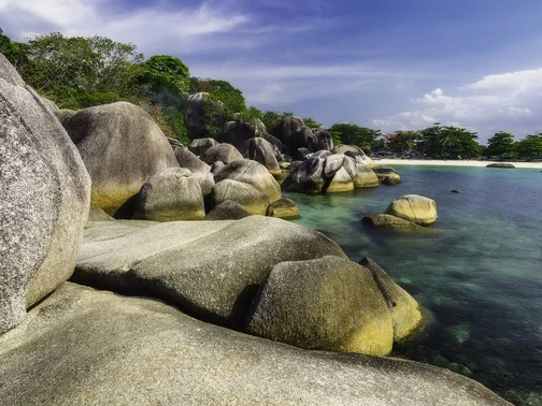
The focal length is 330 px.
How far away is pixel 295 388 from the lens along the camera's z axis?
2721 millimetres

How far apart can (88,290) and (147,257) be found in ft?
2.88

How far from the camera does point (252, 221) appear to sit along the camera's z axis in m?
5.97

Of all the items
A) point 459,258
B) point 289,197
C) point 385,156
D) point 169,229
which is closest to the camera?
point 169,229

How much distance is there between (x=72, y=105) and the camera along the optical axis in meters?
19.4

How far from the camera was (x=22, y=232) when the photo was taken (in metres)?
3.07

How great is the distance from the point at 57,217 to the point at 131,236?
2.95 meters

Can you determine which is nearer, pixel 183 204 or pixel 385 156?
pixel 183 204

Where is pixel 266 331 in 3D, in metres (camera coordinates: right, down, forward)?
(-0.06, 1.50, 3.91)

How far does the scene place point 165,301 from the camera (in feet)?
14.4

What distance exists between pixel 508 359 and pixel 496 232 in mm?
9540

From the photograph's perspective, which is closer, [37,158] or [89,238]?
[37,158]

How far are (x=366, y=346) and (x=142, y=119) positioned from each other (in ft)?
34.4

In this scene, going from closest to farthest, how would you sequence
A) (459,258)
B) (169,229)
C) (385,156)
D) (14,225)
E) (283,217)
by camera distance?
(14,225) < (169,229) < (459,258) < (283,217) < (385,156)

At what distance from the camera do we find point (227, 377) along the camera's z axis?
2756 mm

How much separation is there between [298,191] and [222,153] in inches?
233

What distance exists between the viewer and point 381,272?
6.26 meters

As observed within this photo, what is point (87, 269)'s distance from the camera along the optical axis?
490cm

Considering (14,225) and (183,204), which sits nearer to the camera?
(14,225)

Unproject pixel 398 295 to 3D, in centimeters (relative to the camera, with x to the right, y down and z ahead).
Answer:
(224, 163, 589)

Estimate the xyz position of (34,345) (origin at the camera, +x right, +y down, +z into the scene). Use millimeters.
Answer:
(-2273, 1369, 3205)

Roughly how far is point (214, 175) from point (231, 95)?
2667cm

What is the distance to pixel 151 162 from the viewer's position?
38.1 feet
